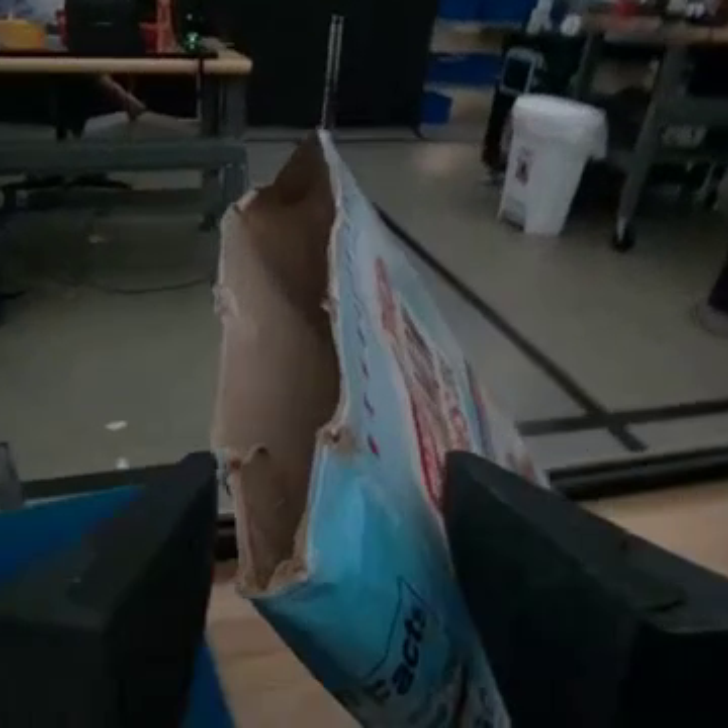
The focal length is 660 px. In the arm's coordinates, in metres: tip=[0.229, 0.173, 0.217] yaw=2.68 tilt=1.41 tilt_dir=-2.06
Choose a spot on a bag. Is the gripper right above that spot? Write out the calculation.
Bag: at (334, 466)
Going straight down, the gripper lands at: (339, 484)
Offset right in the picture ≈ -0.004 m
Offset up in the picture ≈ -0.013 m, ignoring height (the point only appears above the landing spot because of the viewpoint)
Picture right, in the arm's axes = (cos(yaw), sin(yaw)) = (cos(2.68), sin(2.68)) = (-0.895, 0.445)
Picture up, in the arm's axes = (-sin(yaw), cos(yaw)) = (-0.445, -0.895)
Move = offset right * picture right + offset up * picture up = -0.004 * (-0.895, 0.445) + (-0.013) * (-0.445, -0.895) = (0.009, 0.010) m
Target = tip + move = (0.229, 0.173) + (0.009, 0.010) = (0.238, 0.183) m
Length of the move = sqrt(0.009^2 + 0.010^2) = 0.013 m
Lined up (within 0.02 m)? 0.013 < 0.02, so yes
